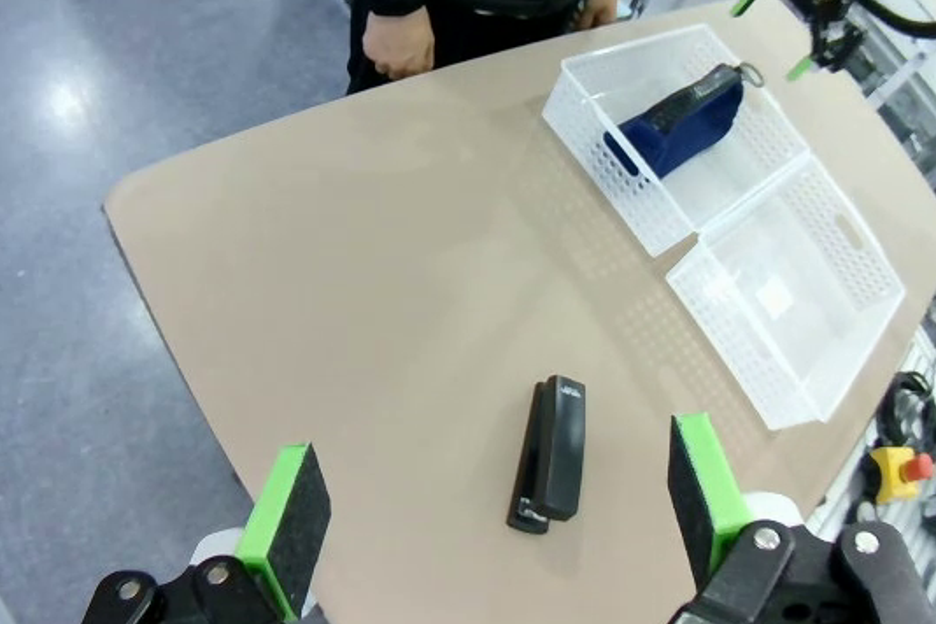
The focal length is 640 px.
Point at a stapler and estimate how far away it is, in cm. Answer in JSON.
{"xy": [553, 453], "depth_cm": 43.4}
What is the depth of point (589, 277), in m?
0.58
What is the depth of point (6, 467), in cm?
104.4
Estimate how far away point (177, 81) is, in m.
1.62
